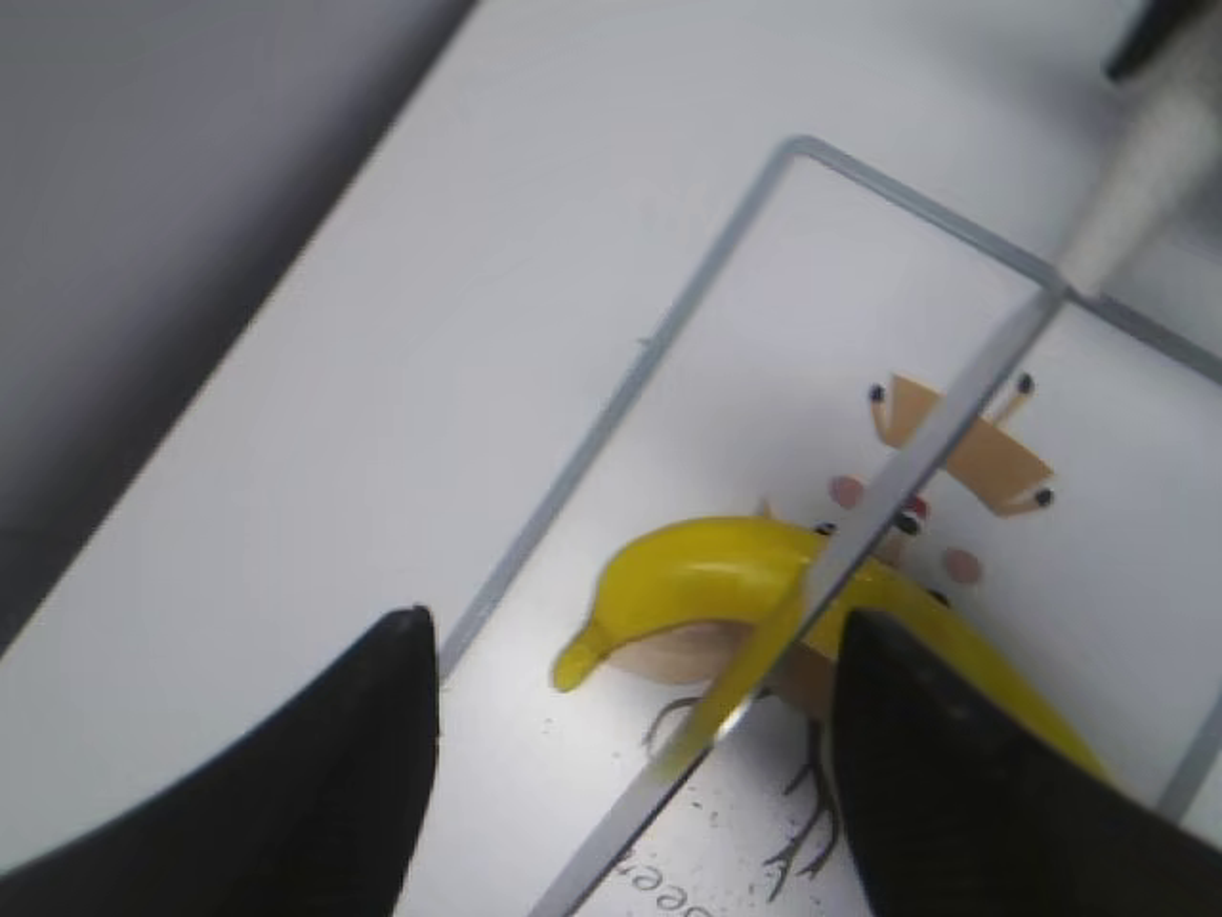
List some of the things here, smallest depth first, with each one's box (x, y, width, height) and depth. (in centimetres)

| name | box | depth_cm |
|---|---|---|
| yellow banana | [552, 518, 554, 261] | 30.2 |
| white tray | [401, 138, 821, 779] | 34.4 |

